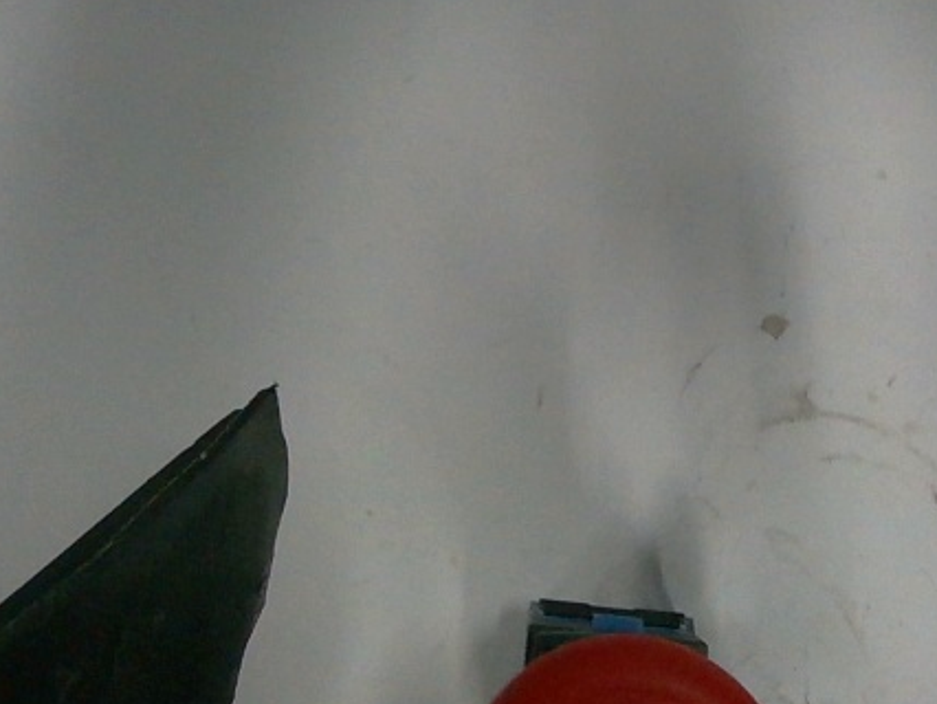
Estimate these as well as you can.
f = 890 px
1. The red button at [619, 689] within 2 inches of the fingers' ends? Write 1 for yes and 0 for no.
1
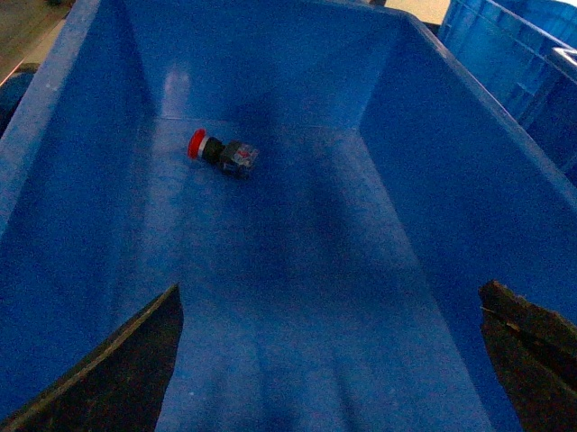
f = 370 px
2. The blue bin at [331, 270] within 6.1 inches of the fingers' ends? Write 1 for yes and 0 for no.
0
